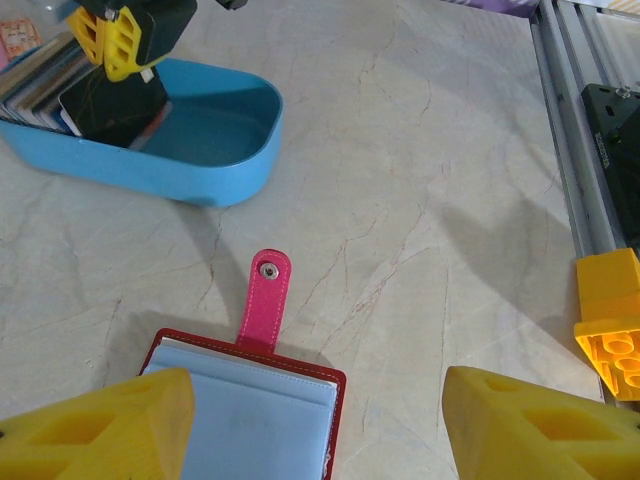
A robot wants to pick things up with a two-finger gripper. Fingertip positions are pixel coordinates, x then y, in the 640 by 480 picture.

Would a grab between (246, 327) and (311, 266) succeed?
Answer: No

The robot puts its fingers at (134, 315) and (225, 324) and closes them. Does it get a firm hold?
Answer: No

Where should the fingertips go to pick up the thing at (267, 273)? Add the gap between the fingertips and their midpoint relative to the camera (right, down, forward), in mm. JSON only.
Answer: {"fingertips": [[228, 296], [304, 313]], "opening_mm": 44, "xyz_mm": [-27, 36, 222]}

